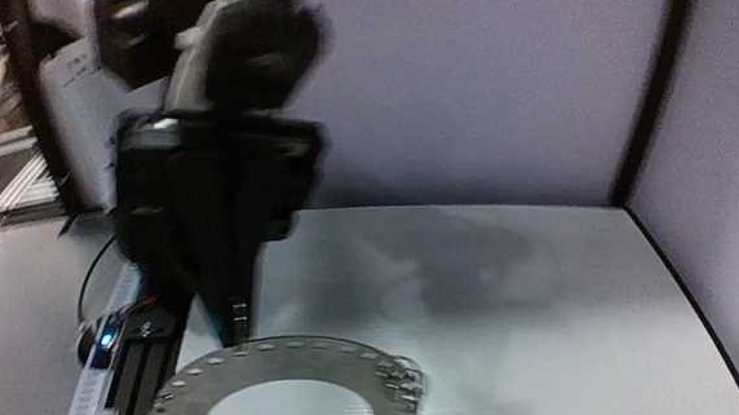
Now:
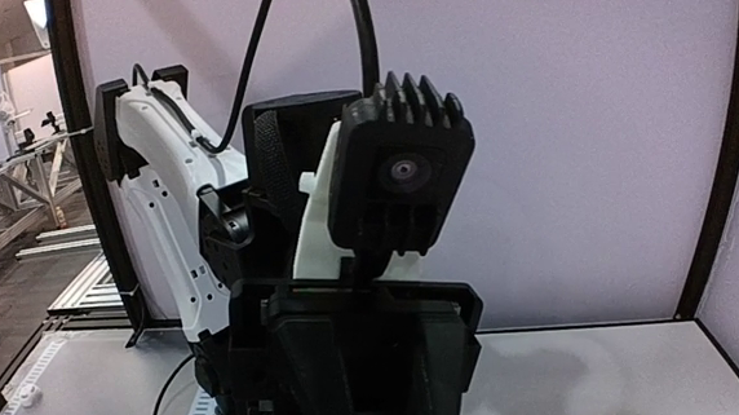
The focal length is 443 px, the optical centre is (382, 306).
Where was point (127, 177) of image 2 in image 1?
[47, 59]
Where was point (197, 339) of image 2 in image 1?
[114, 204]
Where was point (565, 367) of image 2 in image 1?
[483, 238]
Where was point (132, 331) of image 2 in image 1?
[65, 220]
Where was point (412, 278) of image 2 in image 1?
moved
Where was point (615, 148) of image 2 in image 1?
[542, 28]
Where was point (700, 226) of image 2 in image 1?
[633, 116]
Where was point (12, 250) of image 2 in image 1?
out of view
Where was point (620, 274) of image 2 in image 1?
[547, 155]
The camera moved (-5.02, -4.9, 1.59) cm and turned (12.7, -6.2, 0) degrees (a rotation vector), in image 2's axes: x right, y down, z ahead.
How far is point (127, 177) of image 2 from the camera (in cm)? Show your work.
In image 1: (47, 59)
Lens distortion: too large to triangulate
Depth by eye ≈ 39.0 cm
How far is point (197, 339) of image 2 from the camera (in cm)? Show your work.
In image 1: (114, 204)
Lens distortion: too large to triangulate
Depth by eye ≈ 43.3 cm
